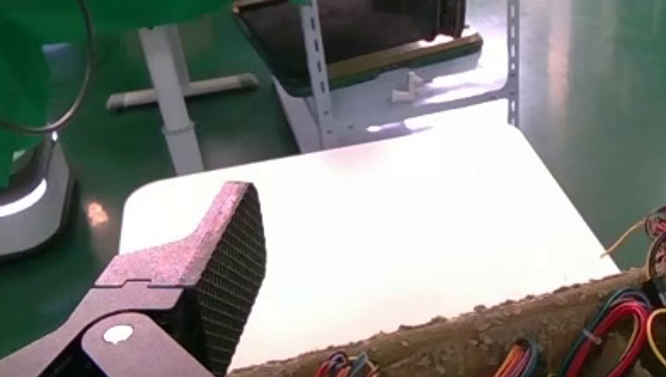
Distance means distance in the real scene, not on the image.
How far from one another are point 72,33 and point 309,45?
1.513 ft

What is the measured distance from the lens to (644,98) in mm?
2277

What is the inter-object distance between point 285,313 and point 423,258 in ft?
0.566

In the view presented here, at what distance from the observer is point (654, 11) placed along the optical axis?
2.776 metres

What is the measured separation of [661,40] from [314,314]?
2235mm

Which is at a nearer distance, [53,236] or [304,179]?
[304,179]

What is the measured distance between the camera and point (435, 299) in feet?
2.745

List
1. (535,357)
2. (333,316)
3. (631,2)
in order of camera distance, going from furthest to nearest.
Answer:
1. (631,2)
2. (333,316)
3. (535,357)

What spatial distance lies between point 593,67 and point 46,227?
5.750 feet

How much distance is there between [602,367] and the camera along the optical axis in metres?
0.451

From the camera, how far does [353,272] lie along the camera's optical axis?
889 mm

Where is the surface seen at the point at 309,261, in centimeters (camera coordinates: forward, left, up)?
(91.4, 2.5, -8.7)

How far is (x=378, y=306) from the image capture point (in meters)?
0.839

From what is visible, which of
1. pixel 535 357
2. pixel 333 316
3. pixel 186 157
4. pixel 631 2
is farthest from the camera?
pixel 631 2

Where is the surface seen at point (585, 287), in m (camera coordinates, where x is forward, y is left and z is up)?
(0.456, -0.160, -0.063)

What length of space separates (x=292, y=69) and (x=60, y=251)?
2.521ft

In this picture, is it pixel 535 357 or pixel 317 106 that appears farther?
pixel 317 106

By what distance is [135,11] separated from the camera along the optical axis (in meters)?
1.346

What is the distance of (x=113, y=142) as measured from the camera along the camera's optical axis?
8.050ft

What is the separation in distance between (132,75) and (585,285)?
8.162 ft

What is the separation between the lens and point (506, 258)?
0.873 m

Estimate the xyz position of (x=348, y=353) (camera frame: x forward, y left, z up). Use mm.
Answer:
(442, -11, -96)
